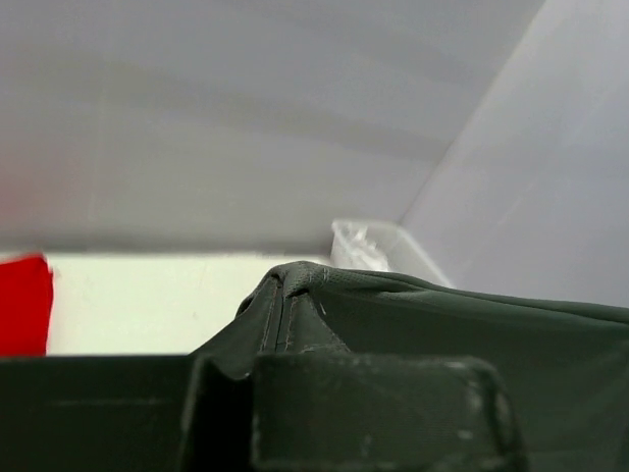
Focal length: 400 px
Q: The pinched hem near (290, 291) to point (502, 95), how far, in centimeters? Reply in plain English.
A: Estimated: 100.7 cm.
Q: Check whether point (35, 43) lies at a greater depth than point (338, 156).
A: No.
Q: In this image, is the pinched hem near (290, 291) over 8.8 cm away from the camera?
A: Yes.
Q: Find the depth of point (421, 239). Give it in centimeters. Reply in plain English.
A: I'd estimate 113.8 cm.
